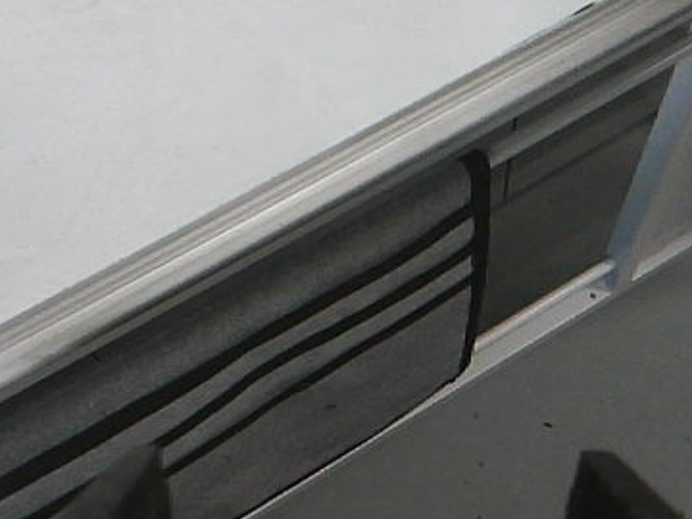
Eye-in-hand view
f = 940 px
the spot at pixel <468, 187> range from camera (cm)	45.6
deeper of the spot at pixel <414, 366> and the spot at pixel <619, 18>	spot at pixel <414, 366>
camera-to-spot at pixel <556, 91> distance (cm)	36.0
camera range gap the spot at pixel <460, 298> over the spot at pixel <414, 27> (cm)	23.2
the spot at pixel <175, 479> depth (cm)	52.6
